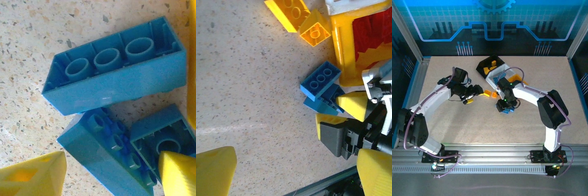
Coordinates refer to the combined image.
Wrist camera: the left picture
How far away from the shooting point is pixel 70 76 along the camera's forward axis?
7.9 centimetres

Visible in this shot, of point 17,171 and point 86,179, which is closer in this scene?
point 17,171

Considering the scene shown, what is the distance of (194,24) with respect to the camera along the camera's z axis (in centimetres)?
5.8

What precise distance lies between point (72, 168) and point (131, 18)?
0.402ft

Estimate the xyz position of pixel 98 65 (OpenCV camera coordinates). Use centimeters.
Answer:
(0.0, -1.5, 7.5)

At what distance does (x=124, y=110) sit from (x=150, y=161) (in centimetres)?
3.6

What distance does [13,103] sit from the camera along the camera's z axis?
0.415 feet

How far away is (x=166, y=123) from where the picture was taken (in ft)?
0.263

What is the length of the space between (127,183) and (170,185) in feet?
0.079

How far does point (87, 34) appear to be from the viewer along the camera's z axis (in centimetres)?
9.7

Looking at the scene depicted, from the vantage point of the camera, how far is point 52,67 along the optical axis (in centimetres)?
8.7

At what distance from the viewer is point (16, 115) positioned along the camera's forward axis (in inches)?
5.13

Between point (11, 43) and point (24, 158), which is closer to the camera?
point (11, 43)

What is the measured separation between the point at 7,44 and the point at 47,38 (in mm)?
30

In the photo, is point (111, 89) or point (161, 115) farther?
point (161, 115)

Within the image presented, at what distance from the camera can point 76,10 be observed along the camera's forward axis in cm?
9.3

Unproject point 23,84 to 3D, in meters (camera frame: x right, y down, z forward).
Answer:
(-0.054, -0.010, 0.119)

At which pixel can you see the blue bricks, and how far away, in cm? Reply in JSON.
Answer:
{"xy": [117, 78], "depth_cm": 6.6}
